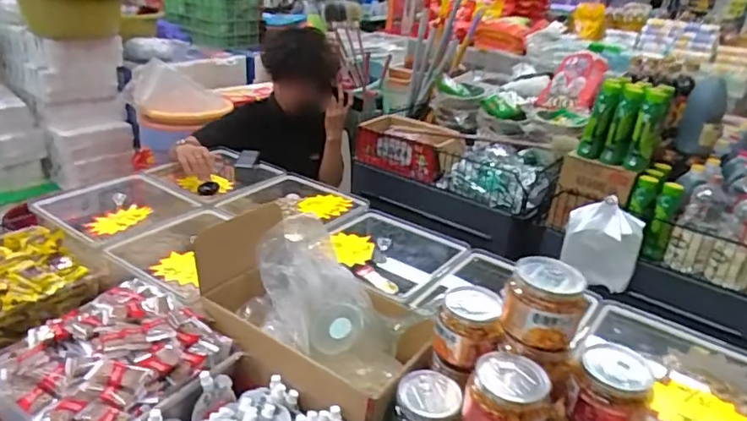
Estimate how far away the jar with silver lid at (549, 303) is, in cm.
80.3
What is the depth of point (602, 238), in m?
1.60
